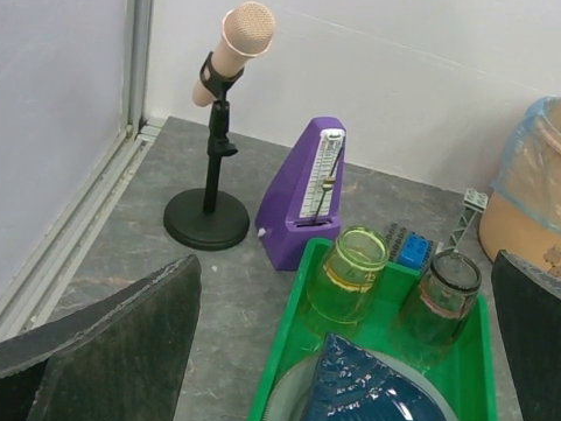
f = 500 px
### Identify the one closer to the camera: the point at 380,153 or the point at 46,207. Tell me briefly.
Closer: the point at 46,207

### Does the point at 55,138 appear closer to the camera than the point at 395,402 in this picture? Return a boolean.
False

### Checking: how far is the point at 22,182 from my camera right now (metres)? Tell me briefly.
0.603m or so.

